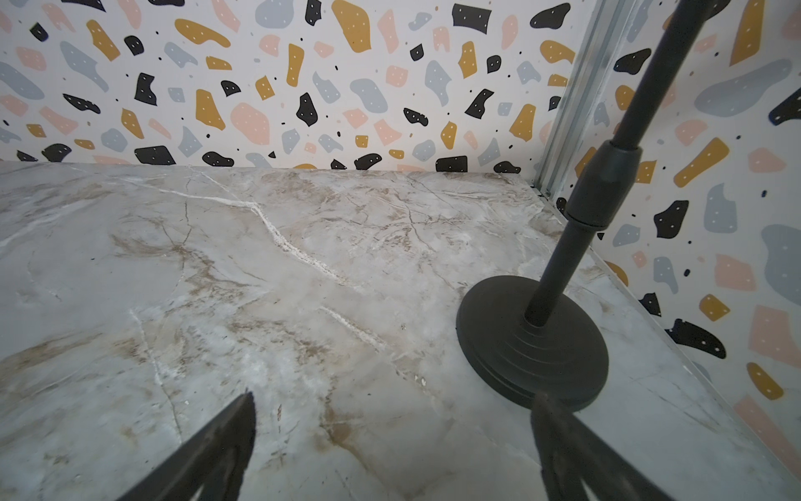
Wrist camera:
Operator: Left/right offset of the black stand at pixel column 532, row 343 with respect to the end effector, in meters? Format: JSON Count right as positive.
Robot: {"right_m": 0.11}
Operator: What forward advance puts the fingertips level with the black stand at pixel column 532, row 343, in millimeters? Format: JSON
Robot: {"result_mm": 94}
